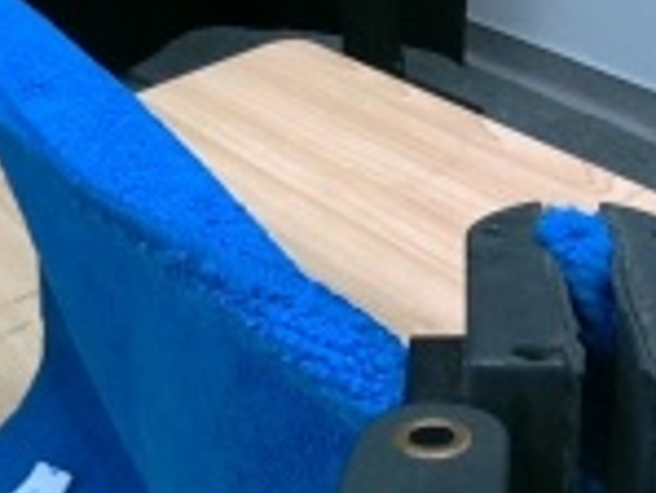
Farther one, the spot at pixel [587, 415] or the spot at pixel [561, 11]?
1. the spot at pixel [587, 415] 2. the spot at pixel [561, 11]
2
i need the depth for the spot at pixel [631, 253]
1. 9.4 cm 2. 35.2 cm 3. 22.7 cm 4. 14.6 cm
1
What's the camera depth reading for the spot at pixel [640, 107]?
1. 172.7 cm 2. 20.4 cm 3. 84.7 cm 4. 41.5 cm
1
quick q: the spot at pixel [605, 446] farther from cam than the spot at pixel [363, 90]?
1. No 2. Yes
1
